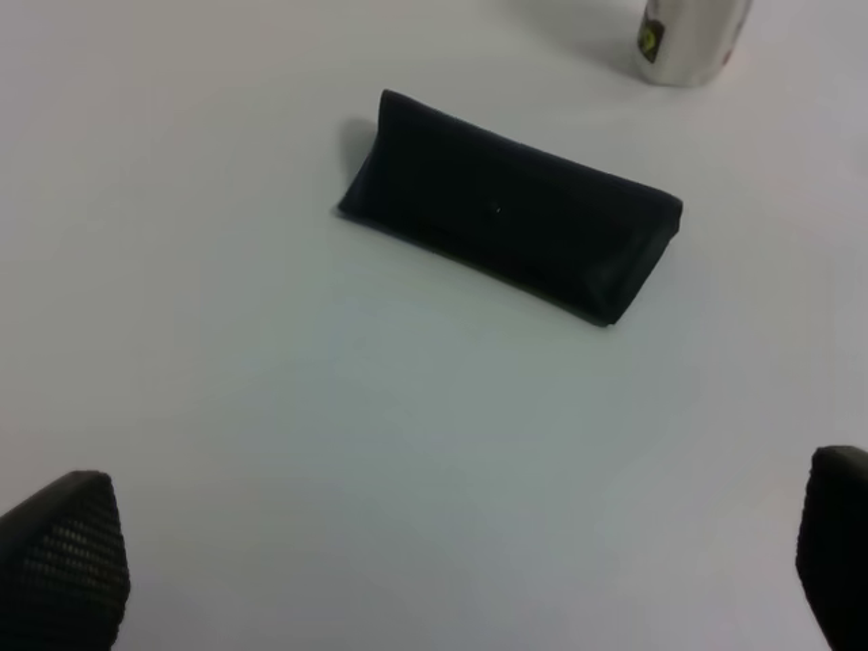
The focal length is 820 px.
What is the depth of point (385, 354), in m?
0.378
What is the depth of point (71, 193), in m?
0.421
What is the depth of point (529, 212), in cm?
39.5
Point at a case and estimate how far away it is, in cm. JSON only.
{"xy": [510, 205], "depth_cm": 39.8}
